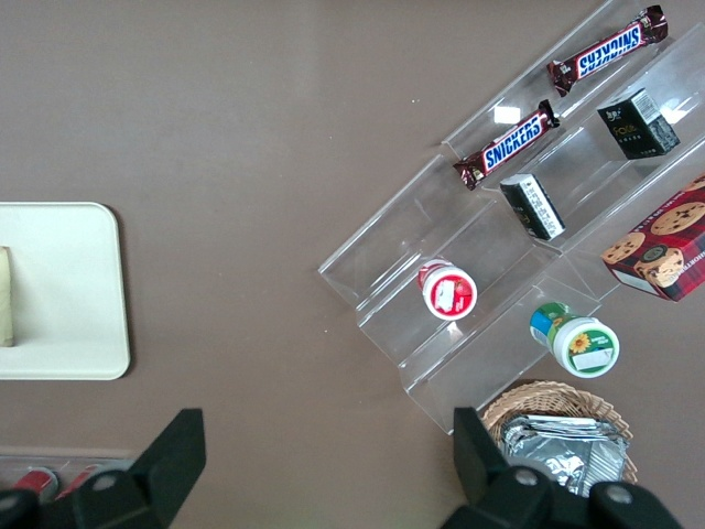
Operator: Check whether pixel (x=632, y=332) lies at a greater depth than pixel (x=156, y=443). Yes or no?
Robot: yes
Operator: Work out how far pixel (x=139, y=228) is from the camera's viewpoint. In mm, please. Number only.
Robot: 614
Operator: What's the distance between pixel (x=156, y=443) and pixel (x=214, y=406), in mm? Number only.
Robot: 584
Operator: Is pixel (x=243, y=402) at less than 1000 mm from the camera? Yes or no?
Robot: yes
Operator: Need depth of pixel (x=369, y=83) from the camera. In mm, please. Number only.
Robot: 578
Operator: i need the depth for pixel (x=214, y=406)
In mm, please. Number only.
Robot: 652
